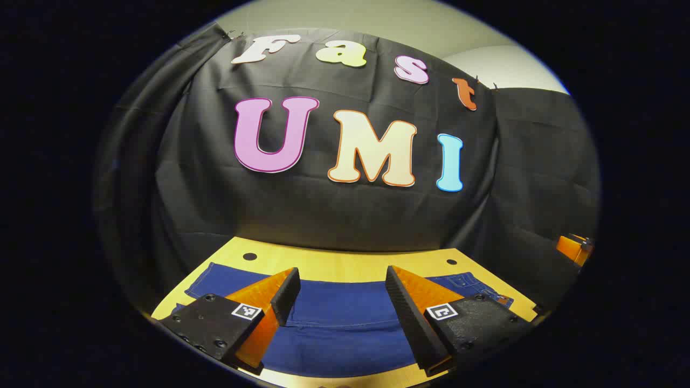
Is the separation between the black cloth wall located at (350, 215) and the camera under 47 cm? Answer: No.
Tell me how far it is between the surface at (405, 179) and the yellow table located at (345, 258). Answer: About 437 mm.
